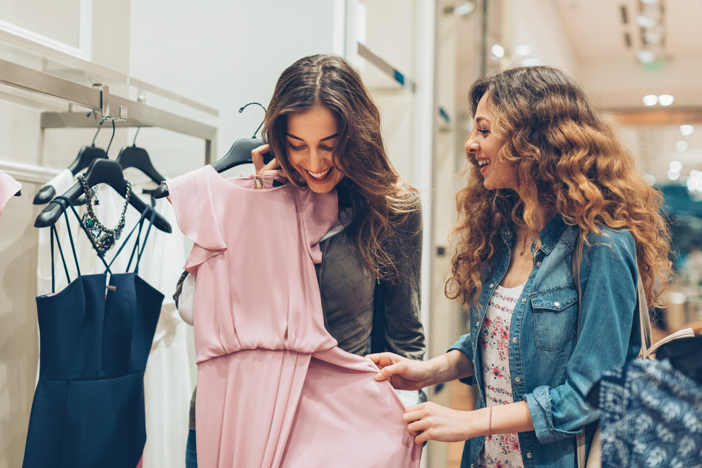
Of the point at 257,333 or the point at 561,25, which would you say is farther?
the point at 561,25

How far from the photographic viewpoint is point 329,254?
1.18m

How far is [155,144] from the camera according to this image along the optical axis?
1.87 metres

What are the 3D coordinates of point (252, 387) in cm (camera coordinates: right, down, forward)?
(-20, 32, 104)

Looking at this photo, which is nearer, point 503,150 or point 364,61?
point 503,150

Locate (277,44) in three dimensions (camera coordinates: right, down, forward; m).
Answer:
(-0.24, -0.63, 1.69)

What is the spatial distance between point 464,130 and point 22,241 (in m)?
2.96

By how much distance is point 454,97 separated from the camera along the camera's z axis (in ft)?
11.0

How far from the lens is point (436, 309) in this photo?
129 inches

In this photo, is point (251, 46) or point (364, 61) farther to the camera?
point (364, 61)

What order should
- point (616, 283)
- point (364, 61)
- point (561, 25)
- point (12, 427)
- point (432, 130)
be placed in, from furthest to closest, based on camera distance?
point (561, 25), point (432, 130), point (364, 61), point (12, 427), point (616, 283)

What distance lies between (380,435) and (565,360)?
16.0 inches

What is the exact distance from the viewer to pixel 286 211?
1130mm

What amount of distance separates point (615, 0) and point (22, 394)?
5.48 meters

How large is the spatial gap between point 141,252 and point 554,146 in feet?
3.46

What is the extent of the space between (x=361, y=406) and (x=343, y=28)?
1251 mm

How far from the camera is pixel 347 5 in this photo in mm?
1729

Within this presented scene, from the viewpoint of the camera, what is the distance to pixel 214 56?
1755 mm

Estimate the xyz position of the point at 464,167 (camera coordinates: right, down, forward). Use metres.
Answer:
(0.31, -0.18, 1.39)

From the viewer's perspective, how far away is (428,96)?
2838 mm

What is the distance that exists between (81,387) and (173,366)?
1.18 ft

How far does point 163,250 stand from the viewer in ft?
5.09

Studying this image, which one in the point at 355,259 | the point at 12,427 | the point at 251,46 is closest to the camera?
the point at 355,259
